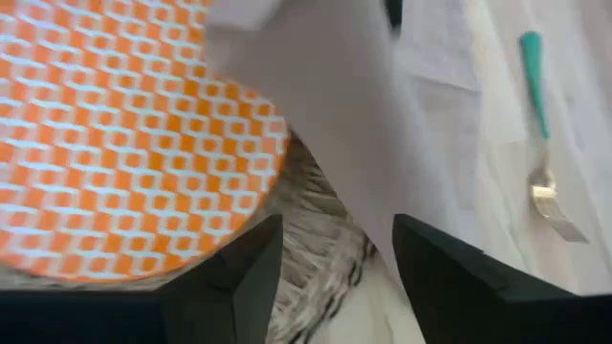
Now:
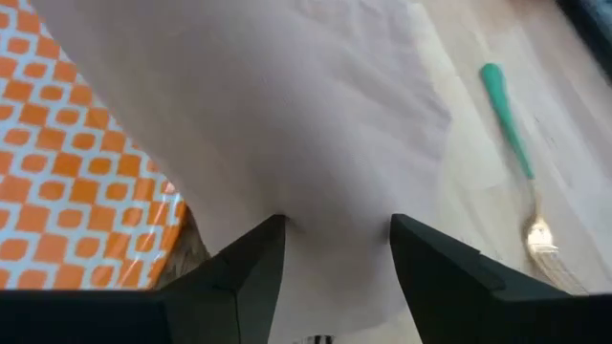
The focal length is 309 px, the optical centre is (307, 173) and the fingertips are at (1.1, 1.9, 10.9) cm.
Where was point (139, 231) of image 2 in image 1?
[255, 156]
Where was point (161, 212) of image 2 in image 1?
[270, 144]
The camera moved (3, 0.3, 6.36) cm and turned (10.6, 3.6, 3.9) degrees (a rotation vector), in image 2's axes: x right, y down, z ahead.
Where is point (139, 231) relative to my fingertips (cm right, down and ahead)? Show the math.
In image 1: (255, 156)
Lens distortion: small
Without the rotation = (255, 156) rotated by (-10.6, -3.6, -3.9) degrees = (235, 218)
Shift in x = 235 - 139 = 96 px
Pixels from centre = 235 - 307 = -72 px
Depth = (focal length * move right - pixels from centre * move ahead) / shift = (309 * 3 - (-72) * 6.36) / 96 = (927 - (-457.92)) / 96 = 1384.92 / 96 = 14.4 cm
Right of the camera = (x - centre x) * depth / focal length = (139 - 307) * 14.4 / 309 = -7.8 cm
Down from the camera = (y - centre y) * depth / focal length = (231 - 173) * 14.4 / 309 = 2.7 cm
From the fingertips = (right, down, depth) - fingertips = (-7.8, 2.7, 14.4) - (1.1, 1.9, 10.9) = (-8.9, 0.8, 3.5) cm
Between the fingers? no
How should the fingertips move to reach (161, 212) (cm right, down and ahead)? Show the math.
In image 1: (270, 144)
Lens distortion: small
Without the rotation = (270, 144) rotated by (-10.6, -3.6, -3.9) degrees = (250, 205)
Shift in x = 250 - 161 = 89 px
Pixels from centre = 250 - 307 = -57 px
Depth = (focal length * move right - pixels from centre * move ahead) / shift = (309 * 3 - (-57) * 6.36) / 89 = (927 - (-362.52)) / 89 = 1289.52 / 89 = 14.5 cm
Right of the camera = (x - centre x) * depth / focal length = (161 - 307) * 14.5 / 309 = -6.9 cm
Down from the camera = (y - centre y) * depth / focal length = (212 - 173) * 14.5 / 309 = 1.8 cm
From the fingertips = (right, down, depth) - fingertips = (-6.9, 1.8, 14.5) - (1.1, 1.9, 10.9) = (-8.0, -0.1, 3.6) cm
Between the fingers? no
